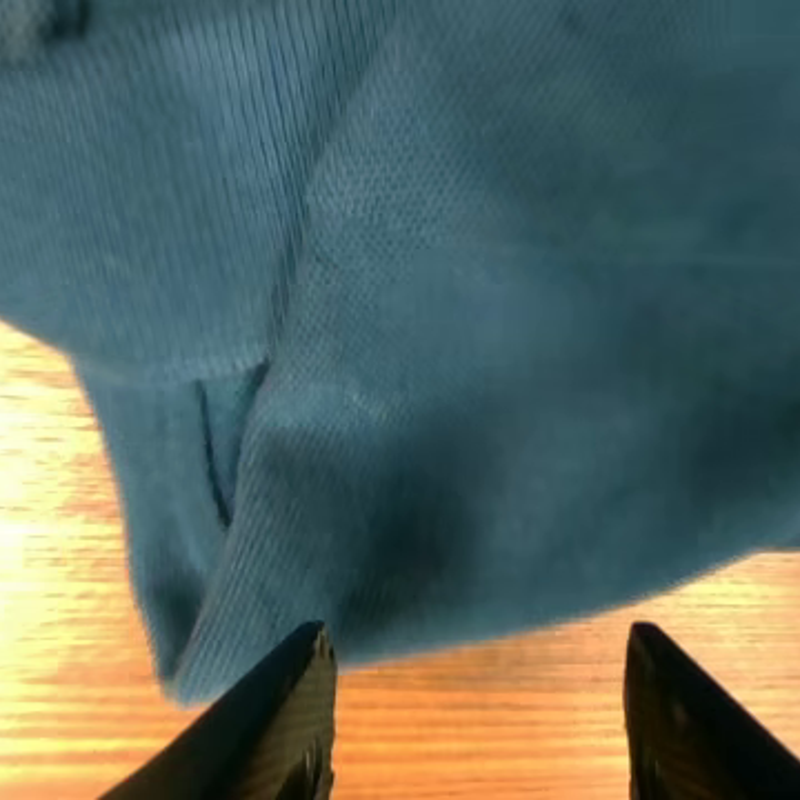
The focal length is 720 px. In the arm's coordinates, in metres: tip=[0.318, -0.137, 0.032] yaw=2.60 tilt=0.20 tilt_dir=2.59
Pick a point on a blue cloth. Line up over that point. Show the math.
Blue cloth: pixel (561, 298)
Spot straight below the gripper: (436, 495)
Gap right in the image: about 0.022 m
Gap up in the image: about 0.035 m
Image right, in the arm's axes = (cos(yaw), sin(yaw)) = (cos(2.60), sin(2.60)) = (-0.857, 0.516)
Image up, in the arm's axes = (-sin(yaw), cos(yaw)) = (-0.516, -0.857)
Move = gap right * image right + gap up * image up = 0.022 * (-0.857, 0.516) + 0.035 * (-0.516, -0.857) = (-0.037, -0.019) m
Goal = tip + move = (0.318, -0.137) + (-0.037, -0.019) = (0.281, -0.156) m
Length of the move = sqrt((-0.037)^2 + (-0.019)^2) = 0.042 m
Lined up before the move (within 0.02 m)? 0.042 >= 0.02, so no
